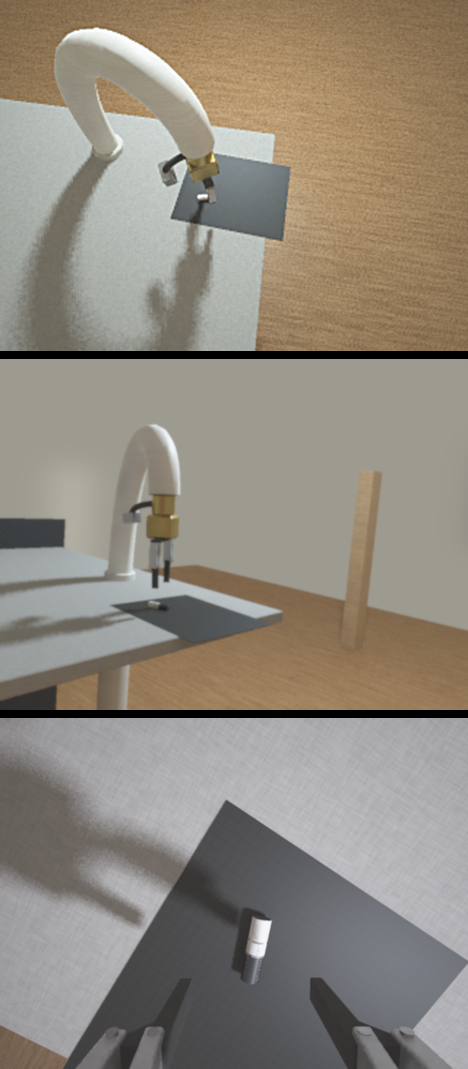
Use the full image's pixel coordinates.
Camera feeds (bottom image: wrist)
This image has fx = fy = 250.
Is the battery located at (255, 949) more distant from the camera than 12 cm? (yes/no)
Yes
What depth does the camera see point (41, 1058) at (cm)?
128.6 cm
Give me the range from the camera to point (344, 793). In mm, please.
181 mm
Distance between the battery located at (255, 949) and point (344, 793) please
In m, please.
0.130 m
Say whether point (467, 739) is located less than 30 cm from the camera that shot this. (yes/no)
Yes
